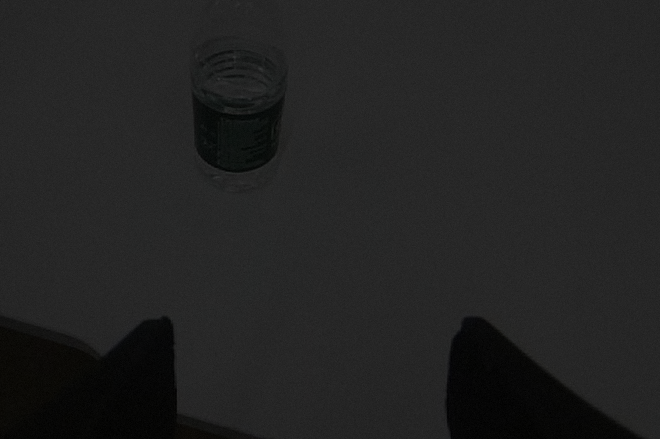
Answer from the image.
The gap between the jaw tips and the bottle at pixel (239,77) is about 263 millimeters.
